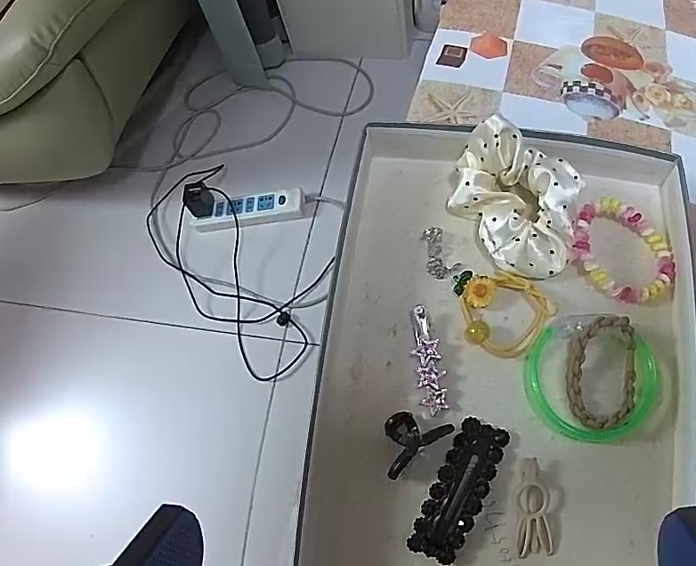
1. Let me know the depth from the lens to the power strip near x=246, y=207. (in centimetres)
104.3 cm
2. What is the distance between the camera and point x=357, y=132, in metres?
1.104 m
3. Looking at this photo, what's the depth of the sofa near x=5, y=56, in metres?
0.700 m
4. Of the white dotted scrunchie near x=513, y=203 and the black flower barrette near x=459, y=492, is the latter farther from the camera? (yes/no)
No
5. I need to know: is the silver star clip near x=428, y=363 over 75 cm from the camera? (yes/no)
No
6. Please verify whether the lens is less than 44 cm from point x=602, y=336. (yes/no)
Yes
